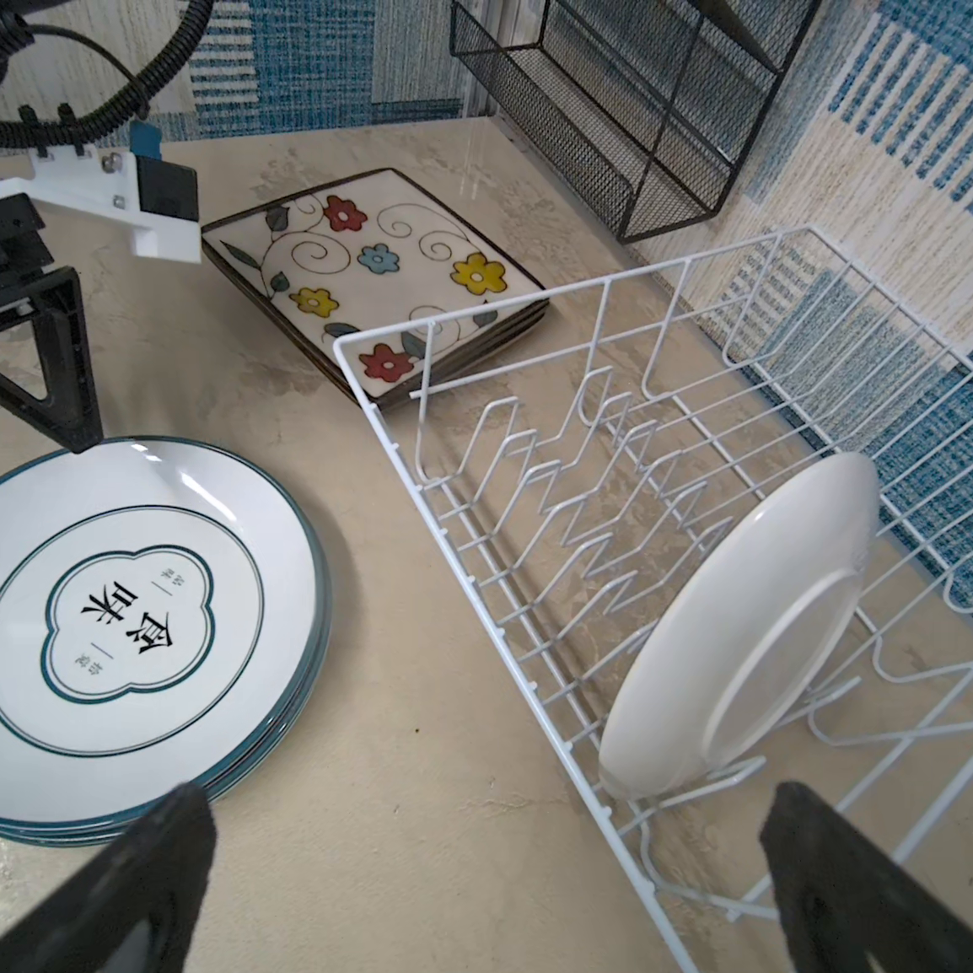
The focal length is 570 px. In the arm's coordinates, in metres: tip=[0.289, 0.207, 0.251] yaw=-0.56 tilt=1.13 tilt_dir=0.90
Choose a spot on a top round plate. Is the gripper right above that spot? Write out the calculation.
Top round plate: at (102, 626)
Spot straight below the gripper: (384, 917)
Offset right in the picture ≈ -0.173 m
Offset up in the picture ≈ 0.122 m
Picture right, in the arm's axes = (cos(yaw), sin(yaw)) = (cos(-0.56), sin(-0.56)) = (0.847, -0.531)
Picture up, in the arm's axes = (-sin(yaw), cos(yaw)) = (0.531, 0.847)
Move = offset right · picture right + offset up · picture up = -0.173 · (0.847, -0.531) + 0.122 · (0.531, 0.847) = (-0.082, 0.195) m
Goal = tip + move = (0.289, 0.207) + (-0.082, 0.195) = (0.207, 0.402) m
Length of the move = √((-0.082)² + 0.195²) = 0.212 m
Lined up (within 0.02 m)? 0.212 ≥ 0.02, so no
